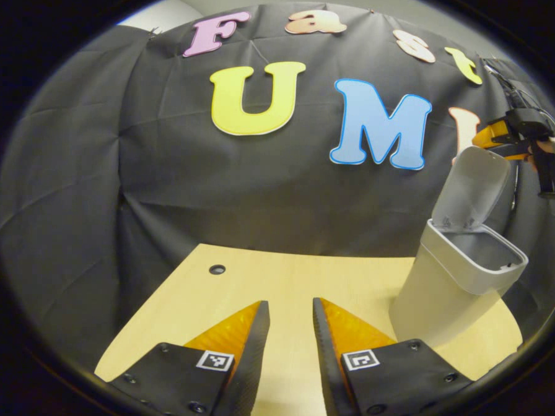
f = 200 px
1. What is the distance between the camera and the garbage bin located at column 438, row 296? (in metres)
Its depth is about 0.232 m.
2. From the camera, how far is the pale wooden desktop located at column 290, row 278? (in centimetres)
It's roughly 59.9 cm from the lens.
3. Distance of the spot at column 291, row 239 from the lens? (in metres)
Around 0.699 m.
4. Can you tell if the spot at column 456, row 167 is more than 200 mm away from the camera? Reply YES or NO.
YES.
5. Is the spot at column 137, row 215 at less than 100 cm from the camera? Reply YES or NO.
YES.
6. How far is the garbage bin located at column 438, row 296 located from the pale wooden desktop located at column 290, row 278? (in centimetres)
approx 44.9 cm
